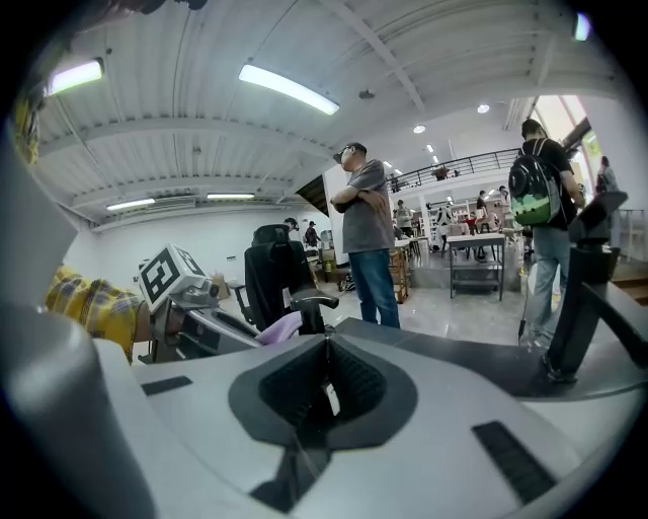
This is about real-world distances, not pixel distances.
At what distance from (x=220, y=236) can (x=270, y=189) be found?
6.828ft

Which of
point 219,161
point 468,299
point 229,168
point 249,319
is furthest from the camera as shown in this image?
point 229,168

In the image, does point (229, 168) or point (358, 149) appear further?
point (229, 168)

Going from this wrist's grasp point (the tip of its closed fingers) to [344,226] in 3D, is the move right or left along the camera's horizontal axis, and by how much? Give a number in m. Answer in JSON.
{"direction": "right", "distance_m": 0.134}

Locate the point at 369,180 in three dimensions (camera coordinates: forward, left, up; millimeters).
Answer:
(918, -270, 523)

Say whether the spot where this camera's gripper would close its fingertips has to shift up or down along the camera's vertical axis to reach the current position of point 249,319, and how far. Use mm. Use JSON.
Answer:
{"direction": "down", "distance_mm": 465}

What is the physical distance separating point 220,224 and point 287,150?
3.02 meters

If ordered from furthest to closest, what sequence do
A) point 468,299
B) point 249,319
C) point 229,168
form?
point 229,168 → point 468,299 → point 249,319

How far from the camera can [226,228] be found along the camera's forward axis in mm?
4115

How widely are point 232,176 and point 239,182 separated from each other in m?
0.23

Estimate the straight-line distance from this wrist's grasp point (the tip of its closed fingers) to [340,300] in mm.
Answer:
2454

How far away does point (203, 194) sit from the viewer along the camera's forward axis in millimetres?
3251

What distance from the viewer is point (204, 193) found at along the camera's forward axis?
10.590 ft

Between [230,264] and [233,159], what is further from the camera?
[230,264]

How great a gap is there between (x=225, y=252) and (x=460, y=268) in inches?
219.05

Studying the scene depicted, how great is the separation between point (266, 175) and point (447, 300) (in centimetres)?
424.3

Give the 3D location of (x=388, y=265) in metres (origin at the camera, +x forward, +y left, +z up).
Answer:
(1.035, -0.425, -0.030)

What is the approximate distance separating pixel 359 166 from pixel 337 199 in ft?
1.11

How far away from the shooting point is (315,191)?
14.711 feet

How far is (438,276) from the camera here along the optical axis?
209.5cm

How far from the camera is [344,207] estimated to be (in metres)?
1.09

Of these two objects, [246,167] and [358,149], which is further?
[246,167]

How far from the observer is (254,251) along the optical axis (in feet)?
3.29

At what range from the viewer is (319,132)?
224.6 centimetres

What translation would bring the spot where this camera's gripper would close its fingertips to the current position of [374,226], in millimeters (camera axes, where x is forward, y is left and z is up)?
(869, -313, 280)

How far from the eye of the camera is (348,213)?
3.507ft

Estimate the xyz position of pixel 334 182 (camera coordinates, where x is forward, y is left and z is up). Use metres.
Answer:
(3.533, -0.167, 1.922)
